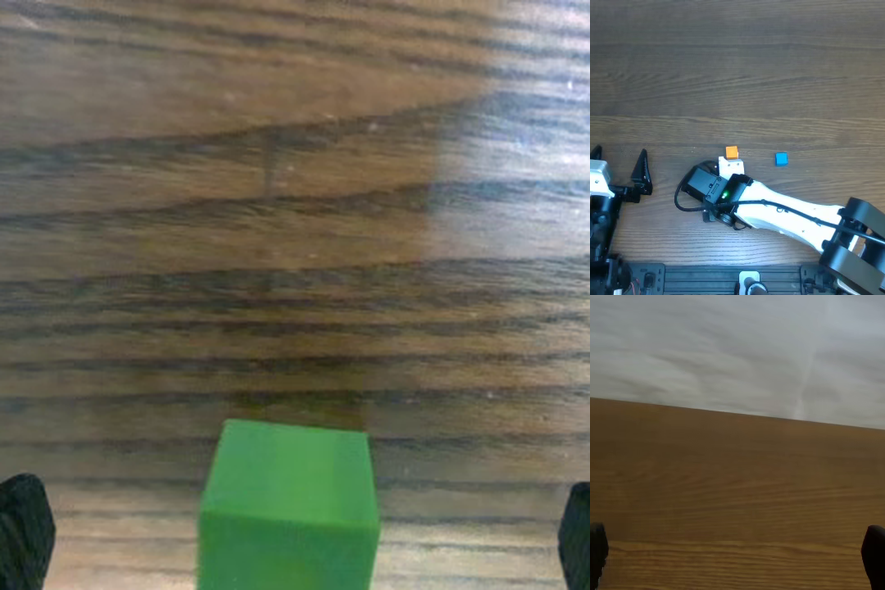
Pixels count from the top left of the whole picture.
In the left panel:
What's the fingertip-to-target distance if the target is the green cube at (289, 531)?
0.016 m
